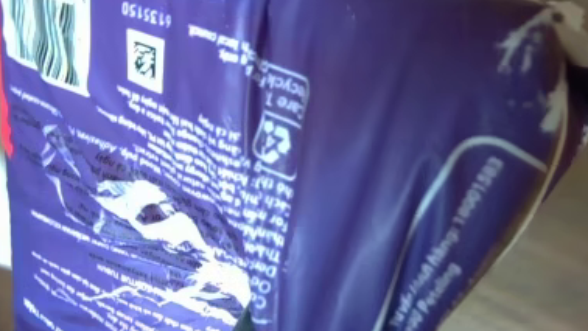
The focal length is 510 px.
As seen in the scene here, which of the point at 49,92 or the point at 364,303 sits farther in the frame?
the point at 49,92

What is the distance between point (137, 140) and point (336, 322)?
5.3 centimetres

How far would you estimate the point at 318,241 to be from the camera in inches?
2.71

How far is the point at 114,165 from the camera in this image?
0.105 meters

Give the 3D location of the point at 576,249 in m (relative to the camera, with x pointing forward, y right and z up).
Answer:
(0.172, 0.097, -0.029)

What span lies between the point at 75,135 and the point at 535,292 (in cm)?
16.2

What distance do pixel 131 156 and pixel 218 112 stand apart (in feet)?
0.096

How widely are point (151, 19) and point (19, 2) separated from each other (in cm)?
3.5

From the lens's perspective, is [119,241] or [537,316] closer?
[119,241]

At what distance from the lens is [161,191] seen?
9.9cm

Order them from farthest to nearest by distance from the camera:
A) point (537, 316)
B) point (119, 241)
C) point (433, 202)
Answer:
1. point (537, 316)
2. point (119, 241)
3. point (433, 202)

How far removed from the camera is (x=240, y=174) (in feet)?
0.262

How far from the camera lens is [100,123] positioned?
102 millimetres

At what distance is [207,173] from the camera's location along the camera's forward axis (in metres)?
0.087

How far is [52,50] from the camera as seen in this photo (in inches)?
3.95

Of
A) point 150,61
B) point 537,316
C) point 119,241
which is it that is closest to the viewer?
point 150,61

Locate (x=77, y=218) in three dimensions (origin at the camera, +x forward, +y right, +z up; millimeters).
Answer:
(117, -48, -12)

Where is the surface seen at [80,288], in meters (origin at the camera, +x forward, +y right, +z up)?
(0.125, -0.051, -0.029)

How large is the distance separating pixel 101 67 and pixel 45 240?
0.168 ft

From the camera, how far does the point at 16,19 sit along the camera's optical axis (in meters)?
0.101

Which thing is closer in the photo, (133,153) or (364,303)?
(364,303)

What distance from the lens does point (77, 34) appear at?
0.095 metres
